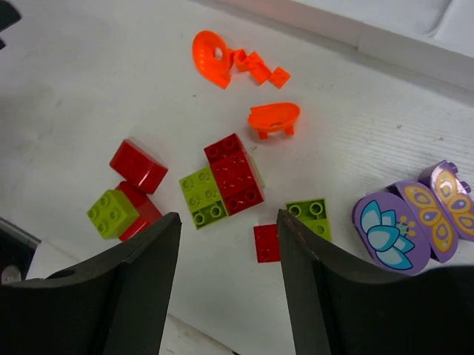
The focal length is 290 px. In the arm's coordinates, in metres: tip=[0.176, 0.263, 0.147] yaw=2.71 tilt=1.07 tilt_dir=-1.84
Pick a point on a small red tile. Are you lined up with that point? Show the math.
Small red tile: at (266, 242)
Going straight down, the gripper lands at: (269, 222)
Gap right in the image: about -0.003 m
Gap up in the image: about -0.017 m
Image right, in the arm's axes = (cos(yaw), sin(yaw)) = (cos(2.71), sin(2.71)) = (-0.908, 0.418)
Image up, in the arm's axes = (-sin(yaw), cos(yaw)) = (-0.418, -0.908)
Move = gap right * image right + gap up * image up = -0.003 * (-0.908, 0.418) + (-0.017) * (-0.418, -0.908) = (0.010, 0.014) m
New position = tip + move = (0.176, 0.263) + (0.010, 0.014) = (0.186, 0.277) m
Length of the move = sqrt(0.010^2 + 0.014^2) = 0.017 m
Lined up (within 0.02 m)? 0.017 < 0.02, so yes
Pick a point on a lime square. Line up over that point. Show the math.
Lime square: at (309, 217)
Going straight down, the gripper lands at: (269, 222)
Gap right in the image: about 0.035 m
Gap up in the image: about 0.004 m
Image right, in the arm's axes = (cos(yaw), sin(yaw)) = (cos(2.71), sin(2.71)) = (-0.908, 0.418)
Image up, in the arm's axes = (-sin(yaw), cos(yaw)) = (-0.418, -0.908)
Move = gap right * image right + gap up * image up = 0.035 * (-0.908, 0.418) + 0.004 * (-0.418, -0.908) = (-0.033, 0.011) m
New position = tip + move = (0.176, 0.263) + (-0.033, 0.011) = (0.143, 0.274) m
Length of the move = sqrt((-0.033)^2 + 0.011^2) = 0.035 m
Lined up before moving (within 0.02 m)? 0.035 >= 0.02, so no
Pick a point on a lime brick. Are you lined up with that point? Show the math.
Lime brick: at (200, 196)
Going straight down, the gripper lands at: (269, 222)
Gap right in the image: about -0.055 m
Gap up in the image: about 0.023 m
Image right, in the arm's axes = (cos(yaw), sin(yaw)) = (cos(2.71), sin(2.71)) = (-0.908, 0.418)
Image up, in the arm's axes = (-sin(yaw), cos(yaw)) = (-0.418, -0.908)
Move = gap right * image right + gap up * image up = -0.055 * (-0.908, 0.418) + 0.023 * (-0.418, -0.908) = (0.040, -0.044) m
New position = tip + move = (0.176, 0.263) + (0.040, -0.044) = (0.216, 0.219) m
Length of the move = sqrt(0.040^2 + (-0.044)^2) = 0.059 m
Lined up (within 0.02 m)? 0.059 >= 0.02, so no
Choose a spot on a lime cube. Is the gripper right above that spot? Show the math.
Lime cube: at (111, 213)
Going straight down, the gripper lands at: (269, 222)
Gap right in the image: about -0.129 m
Gap up in the image: about 0.010 m
Image right, in the arm's axes = (cos(yaw), sin(yaw)) = (cos(2.71), sin(2.71)) = (-0.908, 0.418)
Image up, in the arm's axes = (-sin(yaw), cos(yaw)) = (-0.418, -0.908)
Move = gap right * image right + gap up * image up = -0.129 * (-0.908, 0.418) + 0.010 * (-0.418, -0.908) = (0.113, -0.063) m
New position = tip + move = (0.176, 0.263) + (0.113, -0.063) = (0.289, 0.200) m
Length of the move = sqrt(0.113^2 + (-0.063)^2) = 0.129 m
Lined up (within 0.02 m)? 0.129 >= 0.02, so no
